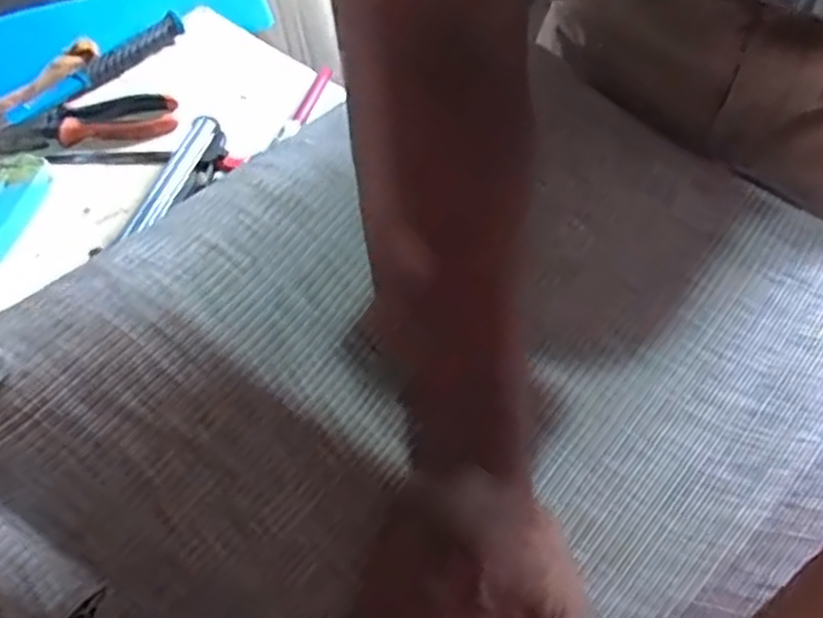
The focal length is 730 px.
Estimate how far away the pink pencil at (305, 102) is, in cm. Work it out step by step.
Edge pixels: (329, 67), (280, 141)
Actual size across the line of sight ≈ 9.1 cm
Size in pixels = √((329 − 280)² + (141 − 67)²) = 89 px
Distance = focal length × actual size ÷ size in pixels = 730 × 9.1 ÷ 89 = 74.6 cm
